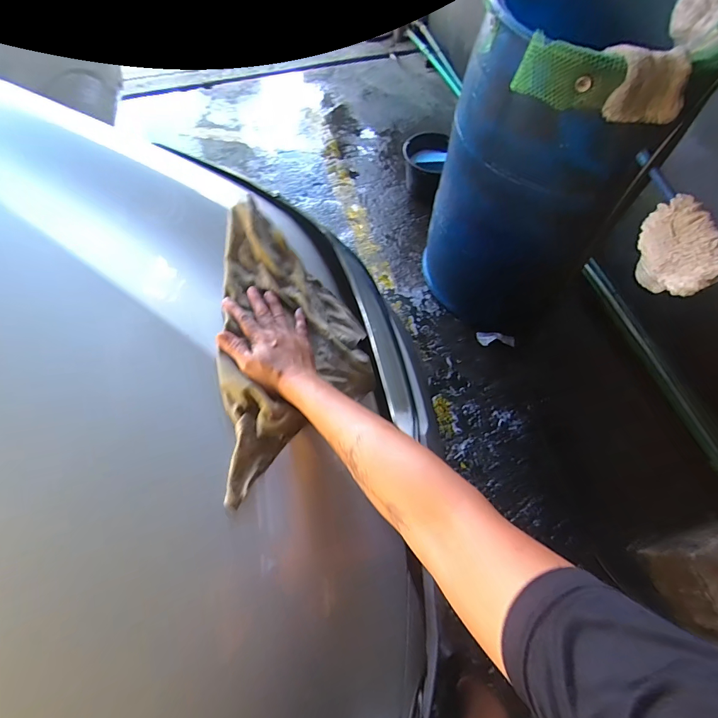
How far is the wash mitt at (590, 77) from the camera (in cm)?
75.6
